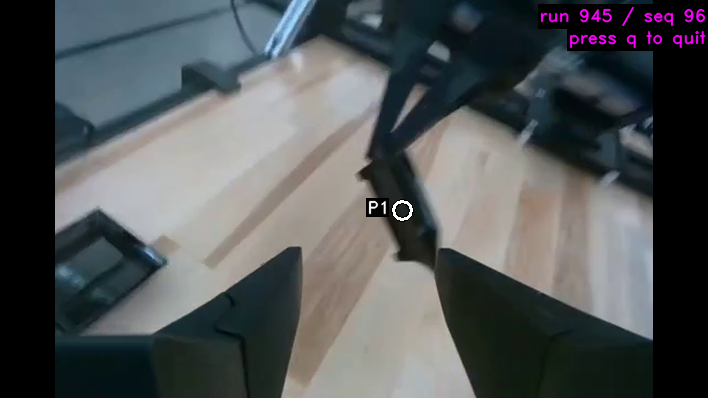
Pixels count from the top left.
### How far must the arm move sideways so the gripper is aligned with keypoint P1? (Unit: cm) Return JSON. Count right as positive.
{"right_cm": 1.6}

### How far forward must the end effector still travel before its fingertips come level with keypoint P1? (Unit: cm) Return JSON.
{"estimate_cm": 3.9}

